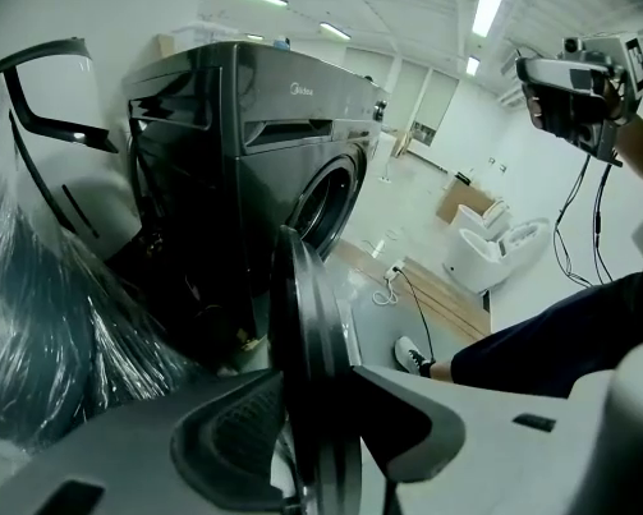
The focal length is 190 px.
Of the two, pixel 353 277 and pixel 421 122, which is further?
pixel 421 122

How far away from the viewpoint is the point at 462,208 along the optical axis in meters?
2.165

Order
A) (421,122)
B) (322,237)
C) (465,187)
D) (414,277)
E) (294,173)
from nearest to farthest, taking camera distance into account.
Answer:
(294,173) < (322,237) < (414,277) < (465,187) < (421,122)

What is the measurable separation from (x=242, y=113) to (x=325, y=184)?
506 millimetres

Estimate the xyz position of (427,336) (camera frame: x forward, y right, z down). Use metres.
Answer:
(0.910, 0.572, 0.414)

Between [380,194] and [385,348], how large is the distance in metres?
2.275

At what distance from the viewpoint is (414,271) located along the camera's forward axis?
4.842ft

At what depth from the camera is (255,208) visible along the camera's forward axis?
290mm

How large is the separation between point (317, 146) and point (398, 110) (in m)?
6.278

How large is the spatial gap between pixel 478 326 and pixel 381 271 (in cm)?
92.1

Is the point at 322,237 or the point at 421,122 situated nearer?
the point at 322,237

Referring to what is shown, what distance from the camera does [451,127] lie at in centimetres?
413.9

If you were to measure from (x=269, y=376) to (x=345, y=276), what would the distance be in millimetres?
1015

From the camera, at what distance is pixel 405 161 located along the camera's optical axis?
4.405 metres

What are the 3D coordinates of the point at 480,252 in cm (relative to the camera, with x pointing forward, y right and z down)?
(148.0, 143.0, -7.2)

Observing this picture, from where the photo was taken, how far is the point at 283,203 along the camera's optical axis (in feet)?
1.135

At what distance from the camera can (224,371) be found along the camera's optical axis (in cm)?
48.3

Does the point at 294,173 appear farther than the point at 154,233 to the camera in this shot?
No

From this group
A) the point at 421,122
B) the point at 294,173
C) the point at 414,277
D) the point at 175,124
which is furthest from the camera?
the point at 421,122

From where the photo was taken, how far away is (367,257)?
48.42 inches

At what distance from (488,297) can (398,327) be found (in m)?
1.381

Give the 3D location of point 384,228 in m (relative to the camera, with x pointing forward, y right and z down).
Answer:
(2.042, 0.675, -0.323)

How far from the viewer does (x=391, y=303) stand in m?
1.005
